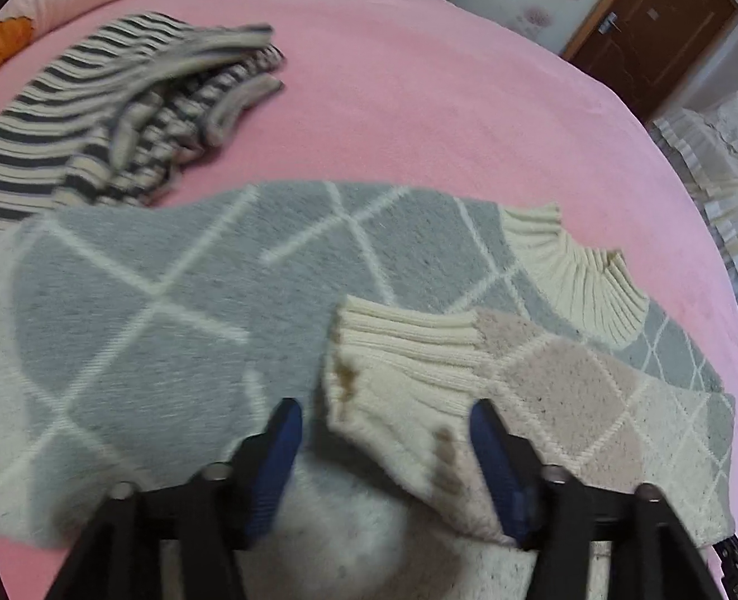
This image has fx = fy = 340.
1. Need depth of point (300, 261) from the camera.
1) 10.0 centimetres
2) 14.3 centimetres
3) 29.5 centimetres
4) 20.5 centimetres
2) 14.3 centimetres
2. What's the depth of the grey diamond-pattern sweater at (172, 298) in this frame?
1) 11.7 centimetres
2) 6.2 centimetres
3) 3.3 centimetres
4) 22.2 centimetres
1) 11.7 centimetres
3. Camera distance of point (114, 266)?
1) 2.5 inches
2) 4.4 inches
2) 4.4 inches
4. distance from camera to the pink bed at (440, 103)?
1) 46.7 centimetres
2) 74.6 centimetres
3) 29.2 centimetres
3) 29.2 centimetres
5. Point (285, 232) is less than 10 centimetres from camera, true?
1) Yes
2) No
2) No
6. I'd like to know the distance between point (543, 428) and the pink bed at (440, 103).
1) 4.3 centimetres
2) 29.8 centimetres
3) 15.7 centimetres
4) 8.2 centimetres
2) 29.8 centimetres
